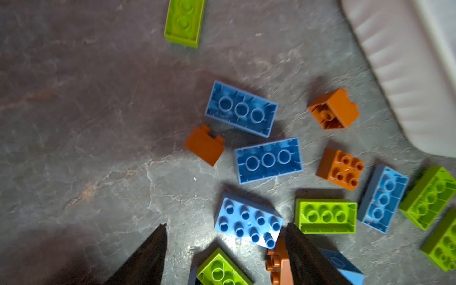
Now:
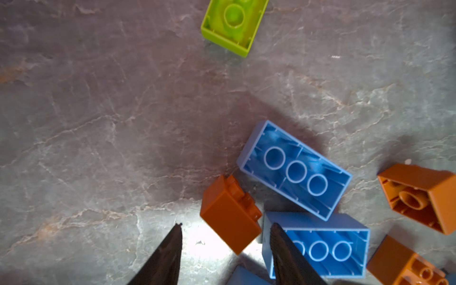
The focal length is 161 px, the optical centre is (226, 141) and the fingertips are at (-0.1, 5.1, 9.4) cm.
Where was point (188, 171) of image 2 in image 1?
[175, 131]
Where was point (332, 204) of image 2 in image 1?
[269, 126]
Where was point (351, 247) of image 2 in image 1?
[290, 153]
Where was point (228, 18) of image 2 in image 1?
[180, 25]
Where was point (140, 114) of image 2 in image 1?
[136, 100]
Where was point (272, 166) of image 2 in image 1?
[225, 109]
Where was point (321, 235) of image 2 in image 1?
[270, 151]
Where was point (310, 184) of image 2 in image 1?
[252, 116]
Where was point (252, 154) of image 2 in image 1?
[211, 104]
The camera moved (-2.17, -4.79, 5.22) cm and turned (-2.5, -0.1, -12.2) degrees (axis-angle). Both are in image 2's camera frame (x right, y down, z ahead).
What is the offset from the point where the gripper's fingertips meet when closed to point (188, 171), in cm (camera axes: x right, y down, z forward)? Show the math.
In image 1: (175, 131)
Lens distortion: small
With the camera's turn undone = (175, 131) rotated by (2.5, 0.1, 12.2) degrees = (179, 113)
Disparity in y = 113 - 171 = -58 px
Pixels from centre = 113 - 141 = -28 px
Depth = (focal length × move down - pixels from centre × move ahead) / disparity = (161 × (-4.79) - (-28) × 5.22) / (-58) = (-771.19 - (-146.16)) / (-58) = -625.03 / (-58) = 10.8 cm
Right of the camera = (x - centre x) × depth / focal length = (188 - 226) × 10.8 / 161 = -2.5 cm
Down from the camera = (y - centre y) × depth / focal length = (171 - 141) × 10.8 / 161 = 2.0 cm
From the fingertips = (right, down, depth) - fingertips = (-2.5, 2.0, 10.8) - (-0.1, 5.1, 9.4) = (-2.4, -3.1, 1.4) cm
Would the fingertips close on that exact spot? no
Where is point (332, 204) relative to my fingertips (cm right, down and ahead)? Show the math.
In image 1: (269, 126)
Lens distortion: small
With the camera's turn undone = (269, 126) rotated by (2.5, 0.1, 12.2) degrees = (272, 128)
Disparity in y = 128 - 204 = -76 px
Pixels from centre = 128 - 141 = -13 px
Depth = (focal length × move down - pixels from centre × move ahead) / disparity = (161 × (-4.79) - (-13) × 5.22) / (-76) = (-771.19 - (-67.86)) / (-76) = -703.33 / (-76) = 9.3 cm
Right of the camera ≈ 6.1 cm
Down from the camera ≈ 3.4 cm
From the fingertips = (right, down, depth) - fingertips = (6.1, 3.4, 9.3) - (-0.1, 5.1, 9.4) = (6.2, -1.7, -0.1) cm
Would the fingertips close on that exact spot? no
